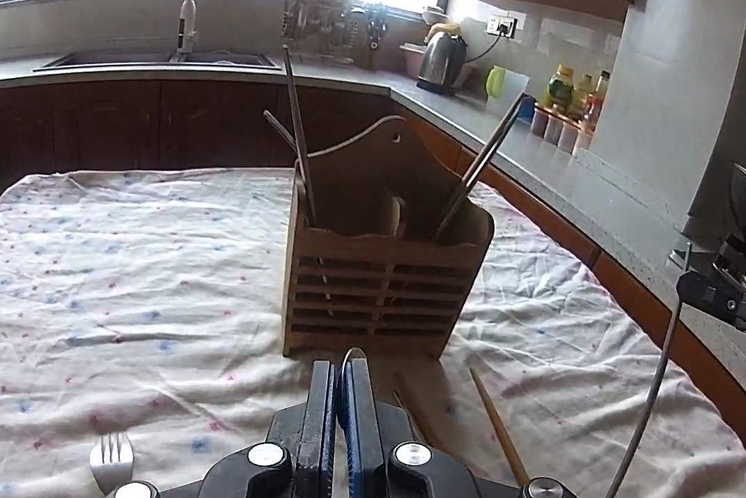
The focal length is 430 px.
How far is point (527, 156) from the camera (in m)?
0.872
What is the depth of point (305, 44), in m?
1.527
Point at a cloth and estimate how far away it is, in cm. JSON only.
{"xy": [110, 300], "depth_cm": 35.3}
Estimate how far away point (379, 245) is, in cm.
29.7
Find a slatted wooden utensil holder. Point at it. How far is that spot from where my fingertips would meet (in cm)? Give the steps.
Where the fingertips would meet: at (334, 374), depth ≈ 13.1 cm
Slatted wooden utensil holder: at (373, 284), depth ≈ 31.7 cm
Forward = object depth - fingertip depth = 31.7 - 13.1 = 18.6 cm
Right of the fingertips ≈ 2.9 cm
Down from the fingertips ≈ -1.8 cm
Straight-line distance = sqrt(forward^2 + right^2 + down^2) = sqrt(18.6^2 + 2.9^2 + (-1.8)^2) = 18.9 cm
